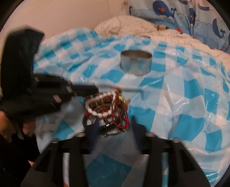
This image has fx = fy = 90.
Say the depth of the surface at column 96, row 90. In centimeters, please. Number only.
14.3
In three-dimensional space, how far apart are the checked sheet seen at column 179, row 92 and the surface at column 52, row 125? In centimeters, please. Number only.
29.5
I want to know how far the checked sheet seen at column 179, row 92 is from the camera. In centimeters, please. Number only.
15.6
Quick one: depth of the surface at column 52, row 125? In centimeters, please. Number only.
15.5
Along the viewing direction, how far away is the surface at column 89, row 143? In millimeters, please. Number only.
71
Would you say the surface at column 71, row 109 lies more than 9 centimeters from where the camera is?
Yes
